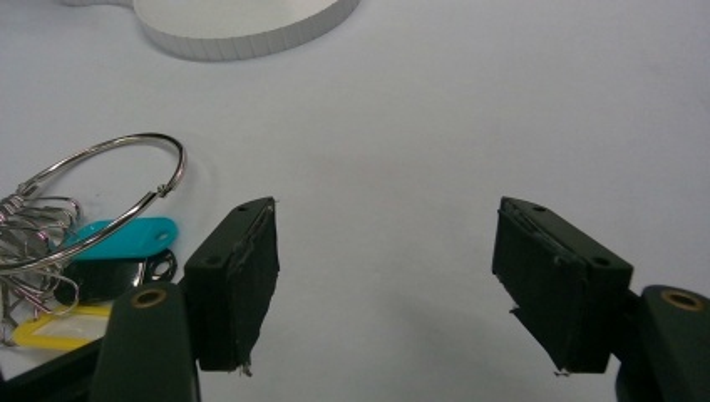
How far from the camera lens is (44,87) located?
233mm

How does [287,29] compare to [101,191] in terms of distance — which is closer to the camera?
[101,191]

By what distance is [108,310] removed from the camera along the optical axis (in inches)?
5.55

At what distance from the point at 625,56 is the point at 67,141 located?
0.324 meters

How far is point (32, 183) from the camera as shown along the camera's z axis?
0.180 meters

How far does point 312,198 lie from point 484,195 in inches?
3.11

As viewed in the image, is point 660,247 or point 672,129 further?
point 672,129

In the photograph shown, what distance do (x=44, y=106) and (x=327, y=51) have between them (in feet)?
0.582

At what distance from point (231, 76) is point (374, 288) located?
0.530ft

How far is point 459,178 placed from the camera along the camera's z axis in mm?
171

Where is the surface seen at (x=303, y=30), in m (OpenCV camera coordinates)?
(-0.033, -0.110, 0.235)

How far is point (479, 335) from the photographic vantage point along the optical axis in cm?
13.2

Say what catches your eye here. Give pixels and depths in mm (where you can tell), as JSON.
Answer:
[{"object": "yellow tag", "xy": [51, 327], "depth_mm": 133}, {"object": "teal tag", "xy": [118, 233]}]

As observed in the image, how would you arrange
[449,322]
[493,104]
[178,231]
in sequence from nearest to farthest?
1. [449,322]
2. [178,231]
3. [493,104]

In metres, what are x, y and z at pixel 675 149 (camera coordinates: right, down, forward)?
(0.153, -0.024, 0.173)

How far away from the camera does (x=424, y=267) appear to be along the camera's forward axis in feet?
0.485

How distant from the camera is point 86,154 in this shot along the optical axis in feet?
0.636

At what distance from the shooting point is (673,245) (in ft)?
0.480
